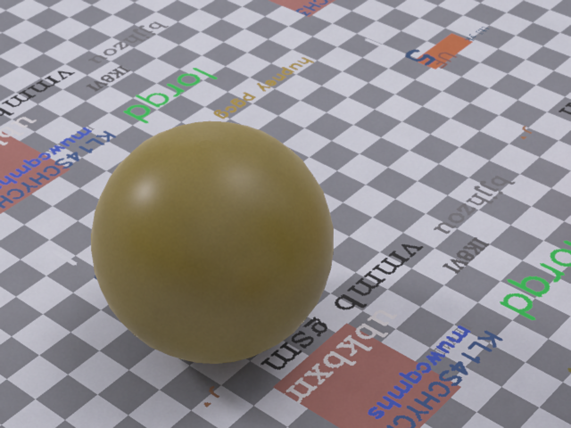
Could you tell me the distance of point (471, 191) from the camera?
475mm

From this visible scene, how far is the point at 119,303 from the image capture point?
0.382 m

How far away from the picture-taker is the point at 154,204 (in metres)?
0.369

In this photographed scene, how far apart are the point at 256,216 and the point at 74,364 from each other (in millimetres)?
86

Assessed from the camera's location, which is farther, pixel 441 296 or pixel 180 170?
pixel 441 296

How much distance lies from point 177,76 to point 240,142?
0.539 ft

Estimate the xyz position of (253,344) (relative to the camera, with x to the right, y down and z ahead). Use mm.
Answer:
(-9, 38, 383)

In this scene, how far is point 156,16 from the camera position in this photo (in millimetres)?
574

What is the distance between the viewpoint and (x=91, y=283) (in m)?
0.442

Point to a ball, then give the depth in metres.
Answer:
(212,242), 0.364 metres

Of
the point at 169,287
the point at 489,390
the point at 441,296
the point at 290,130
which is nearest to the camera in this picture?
the point at 169,287

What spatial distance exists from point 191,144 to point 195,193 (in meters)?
0.018

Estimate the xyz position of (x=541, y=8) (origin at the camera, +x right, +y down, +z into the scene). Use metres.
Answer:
(0.109, -0.088, 0.572)

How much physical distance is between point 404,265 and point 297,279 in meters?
0.077

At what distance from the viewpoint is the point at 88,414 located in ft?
1.301

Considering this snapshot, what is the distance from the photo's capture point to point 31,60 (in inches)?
21.63

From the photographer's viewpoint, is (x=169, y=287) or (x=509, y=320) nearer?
(x=169, y=287)

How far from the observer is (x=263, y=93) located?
0.526 meters
